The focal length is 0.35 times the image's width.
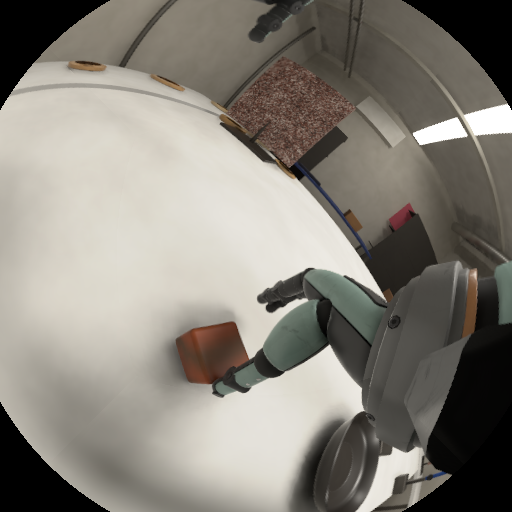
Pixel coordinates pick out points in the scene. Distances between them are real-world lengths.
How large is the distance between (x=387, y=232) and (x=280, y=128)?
4.069m

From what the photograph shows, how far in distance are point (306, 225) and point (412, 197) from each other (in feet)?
14.204

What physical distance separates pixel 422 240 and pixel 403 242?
521 millimetres

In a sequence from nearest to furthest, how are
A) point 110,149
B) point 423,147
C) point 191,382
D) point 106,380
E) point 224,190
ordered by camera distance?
point 106,380 < point 191,382 < point 110,149 < point 224,190 < point 423,147

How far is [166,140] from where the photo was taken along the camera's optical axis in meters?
0.325

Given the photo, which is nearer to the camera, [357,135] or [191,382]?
[191,382]

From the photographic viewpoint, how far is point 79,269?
10.4cm

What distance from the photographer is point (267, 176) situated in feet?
2.268

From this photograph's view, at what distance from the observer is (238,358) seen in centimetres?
12.5

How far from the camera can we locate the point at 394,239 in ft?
9.567

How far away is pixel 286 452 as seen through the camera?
0.380ft

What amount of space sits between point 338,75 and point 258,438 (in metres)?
5.145

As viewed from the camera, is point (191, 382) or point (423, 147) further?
point (423, 147)

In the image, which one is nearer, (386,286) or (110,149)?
(110,149)

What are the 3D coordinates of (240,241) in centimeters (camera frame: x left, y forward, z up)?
(2.6, 29.9, 2.5)

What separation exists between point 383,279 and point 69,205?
179.73 inches

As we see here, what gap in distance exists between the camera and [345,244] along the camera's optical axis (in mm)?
1110

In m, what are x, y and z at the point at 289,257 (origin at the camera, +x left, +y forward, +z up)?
(-0.075, 0.391, -0.003)

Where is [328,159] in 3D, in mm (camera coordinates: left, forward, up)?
(-1616, 3327, 2151)

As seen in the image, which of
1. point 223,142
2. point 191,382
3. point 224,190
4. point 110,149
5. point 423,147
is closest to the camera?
point 191,382

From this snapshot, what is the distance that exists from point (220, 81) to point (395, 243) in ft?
14.910

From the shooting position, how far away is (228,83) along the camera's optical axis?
204.5cm

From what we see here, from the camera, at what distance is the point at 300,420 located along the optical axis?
6.27 inches
